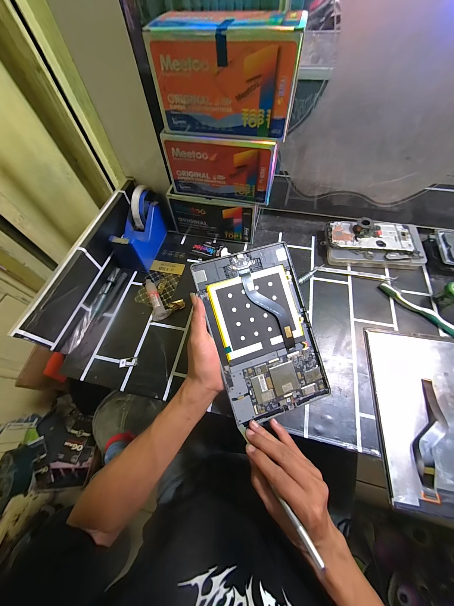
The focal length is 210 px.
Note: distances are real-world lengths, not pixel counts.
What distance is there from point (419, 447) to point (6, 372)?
1191 mm

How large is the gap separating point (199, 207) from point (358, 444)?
1.502 feet

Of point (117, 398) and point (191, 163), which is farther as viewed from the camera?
point (117, 398)

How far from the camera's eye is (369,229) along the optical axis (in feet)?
1.337

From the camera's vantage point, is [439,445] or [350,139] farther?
[350,139]

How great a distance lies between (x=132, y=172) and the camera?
1.423ft

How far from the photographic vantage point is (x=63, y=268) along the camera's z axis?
33.7cm

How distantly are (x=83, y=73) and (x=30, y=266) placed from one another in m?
0.566

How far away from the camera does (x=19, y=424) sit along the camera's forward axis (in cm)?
85.5

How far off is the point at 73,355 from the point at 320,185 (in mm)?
547

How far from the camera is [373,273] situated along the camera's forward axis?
417 millimetres

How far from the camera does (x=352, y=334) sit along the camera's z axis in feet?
1.182

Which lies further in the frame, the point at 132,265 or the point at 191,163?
the point at 132,265

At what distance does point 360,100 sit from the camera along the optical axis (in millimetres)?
308

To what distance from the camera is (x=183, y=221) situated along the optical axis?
451 millimetres

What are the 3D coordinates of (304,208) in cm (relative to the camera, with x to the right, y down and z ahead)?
(19.1, -23.4, 52.5)

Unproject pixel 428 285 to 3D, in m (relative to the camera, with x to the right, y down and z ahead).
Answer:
(0.377, -0.033, 0.398)

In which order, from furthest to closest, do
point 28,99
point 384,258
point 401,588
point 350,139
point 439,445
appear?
point 401,588 → point 28,99 → point 384,258 → point 350,139 → point 439,445

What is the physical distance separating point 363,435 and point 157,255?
1.555 feet

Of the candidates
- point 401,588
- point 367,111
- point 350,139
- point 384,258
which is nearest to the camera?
point 367,111

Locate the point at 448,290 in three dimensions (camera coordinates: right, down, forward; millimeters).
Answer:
(370, -21, 356)

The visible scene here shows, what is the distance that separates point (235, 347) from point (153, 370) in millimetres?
147

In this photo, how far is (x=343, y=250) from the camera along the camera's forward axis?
1.366 feet
